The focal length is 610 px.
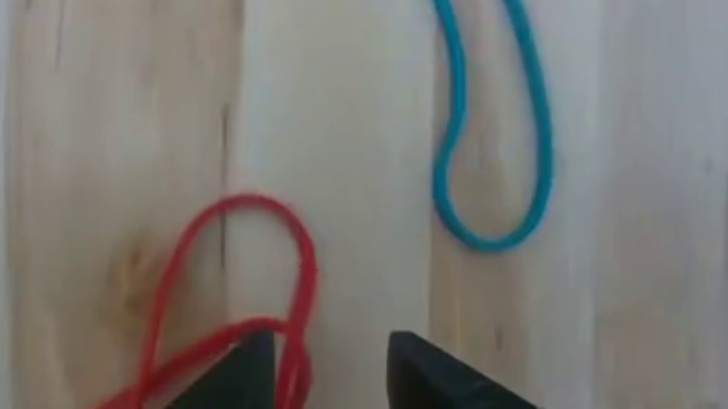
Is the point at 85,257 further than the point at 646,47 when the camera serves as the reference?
No

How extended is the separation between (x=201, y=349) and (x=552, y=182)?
9.1 centimetres

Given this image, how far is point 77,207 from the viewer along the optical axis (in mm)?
106

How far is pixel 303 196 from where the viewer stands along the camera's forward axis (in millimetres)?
125

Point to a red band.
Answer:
(237, 284)

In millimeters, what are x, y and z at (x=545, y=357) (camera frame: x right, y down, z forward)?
(42, 37, 149)

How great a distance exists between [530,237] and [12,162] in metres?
0.11

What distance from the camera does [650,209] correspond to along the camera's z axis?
16.5cm

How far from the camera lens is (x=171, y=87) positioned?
0.12 m

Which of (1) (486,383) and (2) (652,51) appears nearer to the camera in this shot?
(1) (486,383)

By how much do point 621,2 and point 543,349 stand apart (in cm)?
8.8

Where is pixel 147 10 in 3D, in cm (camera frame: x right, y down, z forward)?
(-4.1, -3.7, 11.4)

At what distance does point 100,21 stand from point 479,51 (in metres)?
0.08

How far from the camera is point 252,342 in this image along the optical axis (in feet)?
0.32

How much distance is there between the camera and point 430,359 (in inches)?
3.68

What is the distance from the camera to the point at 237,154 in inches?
4.71

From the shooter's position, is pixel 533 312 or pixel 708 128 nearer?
pixel 533 312

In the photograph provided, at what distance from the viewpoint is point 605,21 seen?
16.1cm
